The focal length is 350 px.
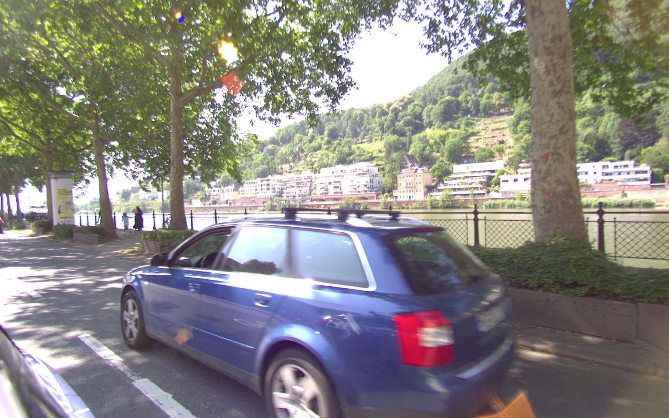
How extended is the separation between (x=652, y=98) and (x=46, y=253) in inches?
739

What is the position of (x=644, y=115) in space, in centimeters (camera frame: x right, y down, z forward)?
(689, -195, 758)

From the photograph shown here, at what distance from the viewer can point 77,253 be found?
12892mm

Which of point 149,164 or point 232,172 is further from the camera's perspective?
point 149,164

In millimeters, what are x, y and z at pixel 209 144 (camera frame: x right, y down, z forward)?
(-6785, -3461, 19664)

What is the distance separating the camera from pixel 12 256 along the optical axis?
1214 cm

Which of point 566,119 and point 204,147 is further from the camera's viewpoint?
point 204,147

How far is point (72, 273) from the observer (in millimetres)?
8578

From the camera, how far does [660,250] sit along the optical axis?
656 centimetres

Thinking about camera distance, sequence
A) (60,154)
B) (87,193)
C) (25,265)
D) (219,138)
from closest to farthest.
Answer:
(25,265), (219,138), (60,154), (87,193)

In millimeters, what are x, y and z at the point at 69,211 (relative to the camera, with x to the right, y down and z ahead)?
(-18049, 270, 24169)

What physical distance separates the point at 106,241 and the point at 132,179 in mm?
16177

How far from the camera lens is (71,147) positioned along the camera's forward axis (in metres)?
29.9

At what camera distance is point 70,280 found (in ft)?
24.6

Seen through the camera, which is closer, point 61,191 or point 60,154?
point 61,191

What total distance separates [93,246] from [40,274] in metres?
7.76

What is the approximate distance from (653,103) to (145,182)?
101 feet

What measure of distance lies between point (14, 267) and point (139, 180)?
67.0 feet

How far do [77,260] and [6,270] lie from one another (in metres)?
1.93

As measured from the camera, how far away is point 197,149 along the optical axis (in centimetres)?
2118

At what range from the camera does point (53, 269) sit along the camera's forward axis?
9.00 m

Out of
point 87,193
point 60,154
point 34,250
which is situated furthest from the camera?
point 87,193

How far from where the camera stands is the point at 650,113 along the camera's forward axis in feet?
24.7
